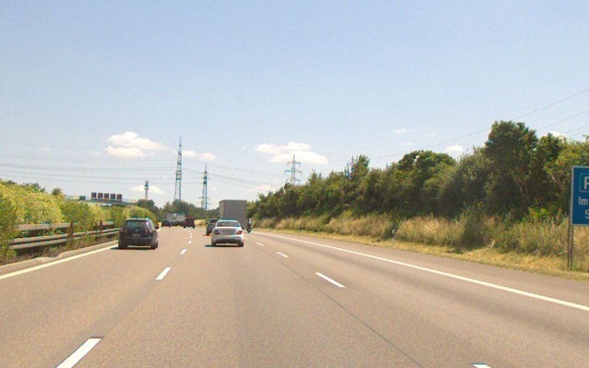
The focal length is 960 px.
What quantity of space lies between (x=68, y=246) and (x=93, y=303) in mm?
22615

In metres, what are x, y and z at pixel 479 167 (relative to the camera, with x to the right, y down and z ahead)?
(12.13, -1.06, 63.52)

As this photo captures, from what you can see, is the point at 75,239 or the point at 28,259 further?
the point at 75,239

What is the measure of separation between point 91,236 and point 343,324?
33802 mm

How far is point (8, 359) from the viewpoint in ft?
33.6

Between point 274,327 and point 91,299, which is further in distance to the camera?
point 91,299

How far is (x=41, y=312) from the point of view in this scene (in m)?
15.4

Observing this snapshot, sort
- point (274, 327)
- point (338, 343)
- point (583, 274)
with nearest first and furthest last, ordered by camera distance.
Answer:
1. point (338, 343)
2. point (274, 327)
3. point (583, 274)

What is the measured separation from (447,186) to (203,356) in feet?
189

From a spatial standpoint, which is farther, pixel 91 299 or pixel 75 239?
pixel 75 239

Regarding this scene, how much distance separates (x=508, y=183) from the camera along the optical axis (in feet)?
188

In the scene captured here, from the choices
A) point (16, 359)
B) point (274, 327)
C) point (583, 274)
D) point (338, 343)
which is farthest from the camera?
point (583, 274)

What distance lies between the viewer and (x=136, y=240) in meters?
43.7

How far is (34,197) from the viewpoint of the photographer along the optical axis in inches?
1346

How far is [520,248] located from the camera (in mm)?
44262

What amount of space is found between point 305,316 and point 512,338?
12.0ft

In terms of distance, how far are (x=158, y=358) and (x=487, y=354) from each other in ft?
12.7

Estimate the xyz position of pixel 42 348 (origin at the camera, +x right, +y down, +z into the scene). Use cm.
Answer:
(-297, 184, 1118)

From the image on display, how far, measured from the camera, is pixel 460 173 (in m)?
66.8

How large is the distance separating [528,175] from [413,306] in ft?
127

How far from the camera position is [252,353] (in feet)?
36.1

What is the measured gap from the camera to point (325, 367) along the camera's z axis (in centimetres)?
1008

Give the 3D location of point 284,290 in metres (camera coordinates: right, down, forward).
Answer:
(-0.22, 2.22, 21.00)
